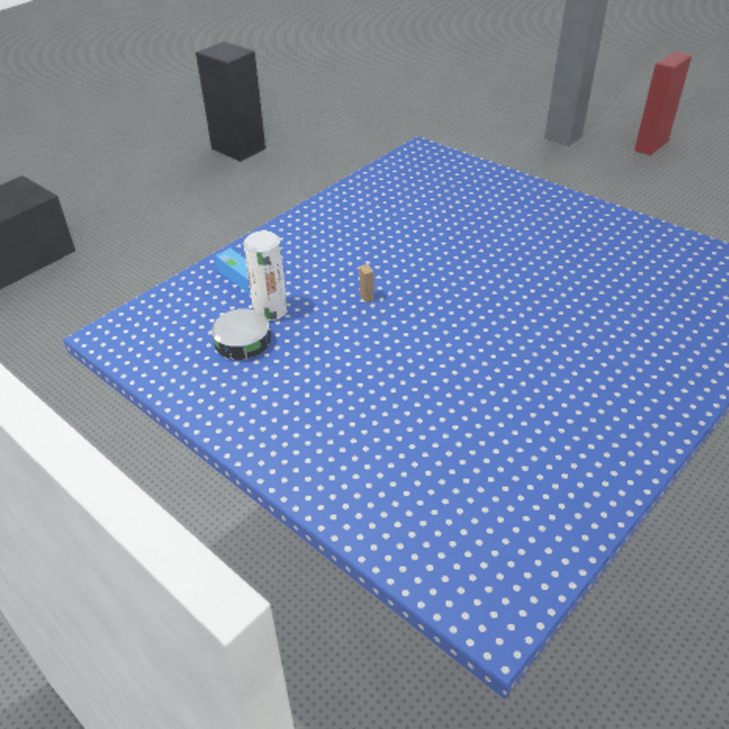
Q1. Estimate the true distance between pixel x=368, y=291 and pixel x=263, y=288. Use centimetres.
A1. ~16.8 centimeters

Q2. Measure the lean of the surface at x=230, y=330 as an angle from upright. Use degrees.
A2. ~90°

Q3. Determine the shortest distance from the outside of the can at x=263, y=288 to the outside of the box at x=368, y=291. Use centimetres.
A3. ~11.8 centimeters

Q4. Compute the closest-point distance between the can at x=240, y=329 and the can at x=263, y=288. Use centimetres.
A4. ~1.2 centimeters

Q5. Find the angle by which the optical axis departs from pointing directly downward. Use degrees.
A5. ~48°

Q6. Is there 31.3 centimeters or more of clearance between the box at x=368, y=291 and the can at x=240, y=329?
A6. no

